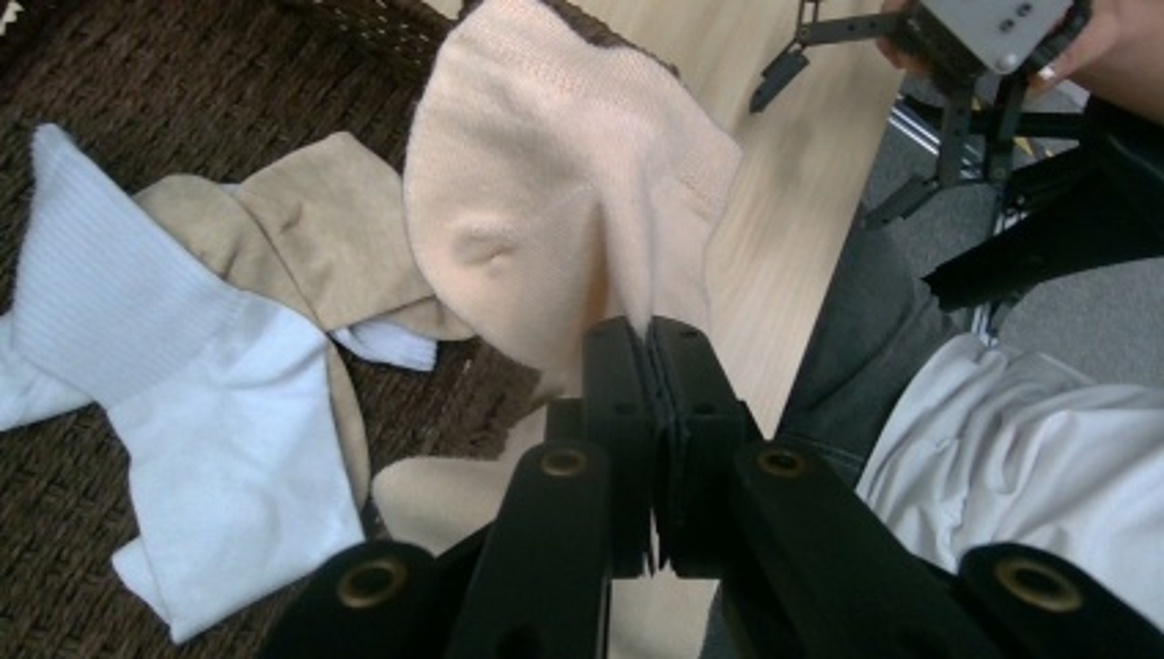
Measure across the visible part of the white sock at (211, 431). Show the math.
Actual size ≈ 18.5 cm
Edge pixels: (81, 154), (283, 584)
Size in pixels = √((283 - 81)² + (584 - 154)²) = 475 px
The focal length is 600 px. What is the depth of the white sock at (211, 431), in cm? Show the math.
Distance from the camera = focal length × actual size / size in pixels = 600 × 18.5 / 475 = 23.4 cm
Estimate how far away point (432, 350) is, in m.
0.284
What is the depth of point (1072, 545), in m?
0.339
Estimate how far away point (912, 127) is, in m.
1.264
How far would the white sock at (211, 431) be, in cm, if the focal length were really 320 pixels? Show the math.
Distance from the camera = focal length × actual size / size in pixels = 320 × 18.5 / 475 = 12.5 cm
